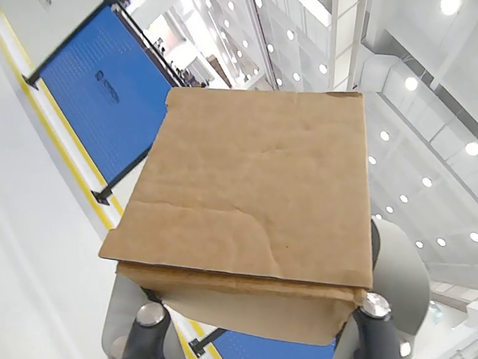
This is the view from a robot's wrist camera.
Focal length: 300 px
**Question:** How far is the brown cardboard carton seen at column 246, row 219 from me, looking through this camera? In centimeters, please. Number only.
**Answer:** 9.1

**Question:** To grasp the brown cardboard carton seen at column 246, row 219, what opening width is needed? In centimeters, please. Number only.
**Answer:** 7.7

